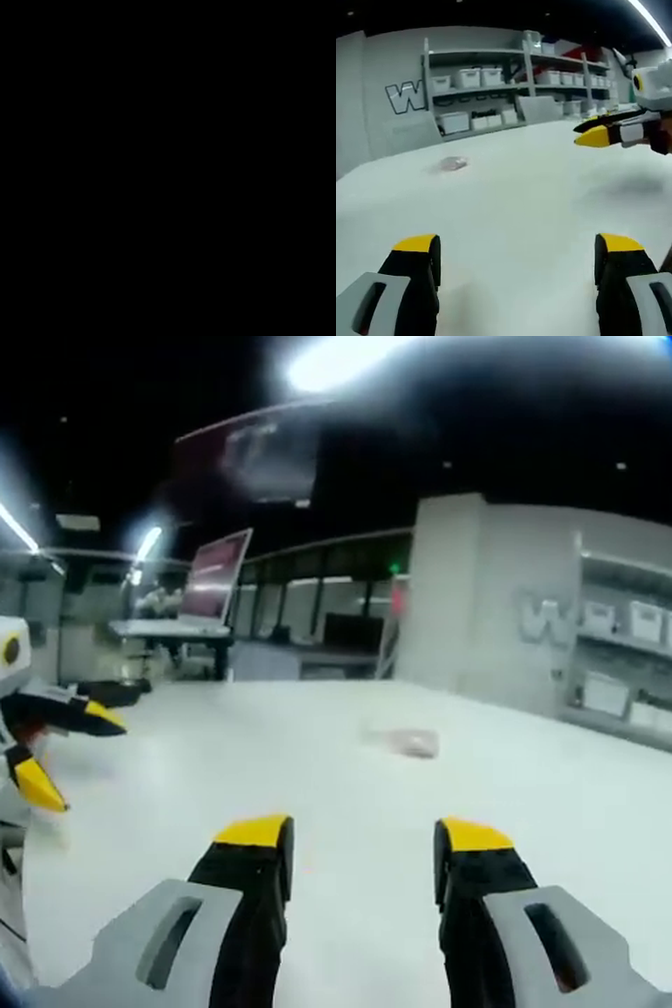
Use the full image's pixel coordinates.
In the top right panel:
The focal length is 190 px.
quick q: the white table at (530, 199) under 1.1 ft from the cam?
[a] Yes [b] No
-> [a] Yes
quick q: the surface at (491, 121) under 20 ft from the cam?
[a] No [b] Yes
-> [b] Yes
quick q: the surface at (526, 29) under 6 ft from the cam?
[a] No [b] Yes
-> [a] No
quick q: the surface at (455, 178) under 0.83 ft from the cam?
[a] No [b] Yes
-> [a] No
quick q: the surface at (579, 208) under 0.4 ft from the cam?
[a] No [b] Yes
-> [a] No
